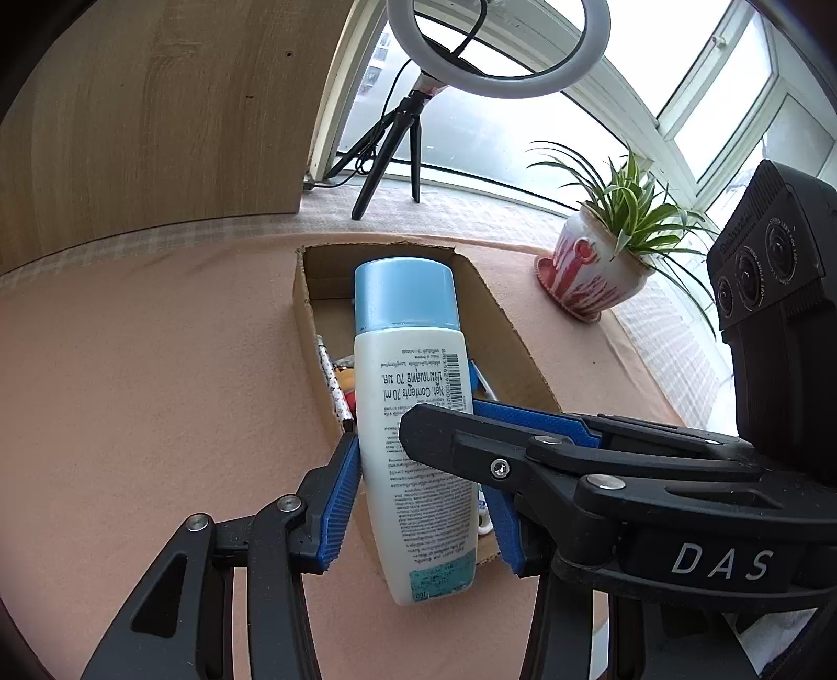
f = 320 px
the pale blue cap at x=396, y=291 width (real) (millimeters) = 40
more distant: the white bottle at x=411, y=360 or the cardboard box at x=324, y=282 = cardboard box
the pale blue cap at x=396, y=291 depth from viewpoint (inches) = 4.7
